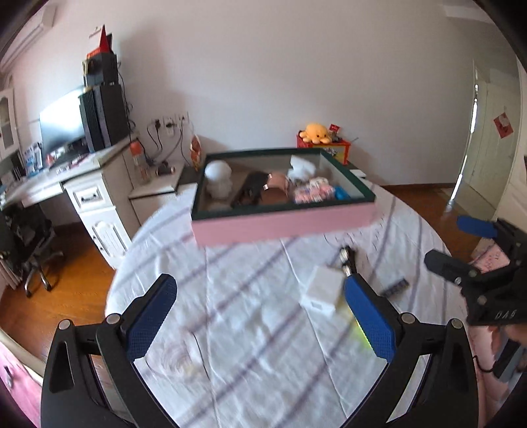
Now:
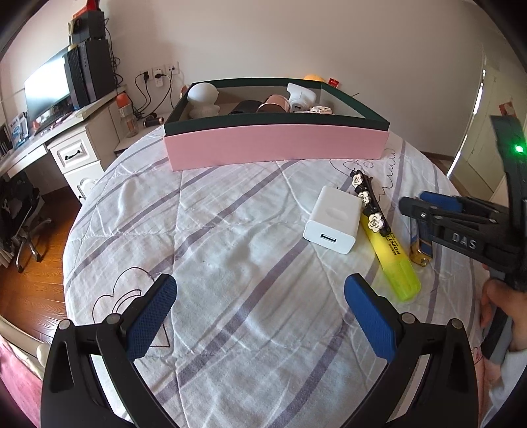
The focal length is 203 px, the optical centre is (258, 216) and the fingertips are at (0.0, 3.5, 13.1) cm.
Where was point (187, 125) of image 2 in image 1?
[209, 214]
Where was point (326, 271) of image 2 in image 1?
[314, 329]
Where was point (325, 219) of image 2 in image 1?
[315, 294]
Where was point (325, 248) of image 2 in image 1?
[314, 312]
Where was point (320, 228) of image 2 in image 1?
[311, 301]
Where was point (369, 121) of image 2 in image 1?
[356, 201]
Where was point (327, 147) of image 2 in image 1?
[323, 224]
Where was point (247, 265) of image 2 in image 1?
[259, 326]
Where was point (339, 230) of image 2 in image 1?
[324, 301]
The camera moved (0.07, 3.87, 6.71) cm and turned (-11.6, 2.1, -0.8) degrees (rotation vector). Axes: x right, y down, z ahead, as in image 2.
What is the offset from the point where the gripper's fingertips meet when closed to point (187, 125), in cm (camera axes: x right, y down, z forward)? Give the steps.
In image 1: (209, 214)
Lens distortion: too large to triangulate
Depth ≈ 18.3 cm
Right of the camera ≈ -7.3 cm
Down from the camera ≈ -9.2 cm
From the fingertips = (right, down, depth) − fingertips = (-7.3, -9.2, 18.3) − (0.0, 3.5, 13.1) = (-7.3, -12.7, 5.2) cm
Would the fingertips close on that exact spot? no
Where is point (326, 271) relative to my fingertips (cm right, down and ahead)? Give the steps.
In image 1: (314, 329)
Lens distortion: too large to triangulate
Depth ≈ 13.6 cm
Right of the camera ≈ 4.8 cm
Down from the camera ≈ 4.0 cm
From the fingertips = (right, down, depth) − fingertips = (4.8, 4.0, 13.6) − (0.0, 3.5, 13.1) = (4.8, 0.5, 0.5) cm
Would the fingertips close on that exact spot? maybe
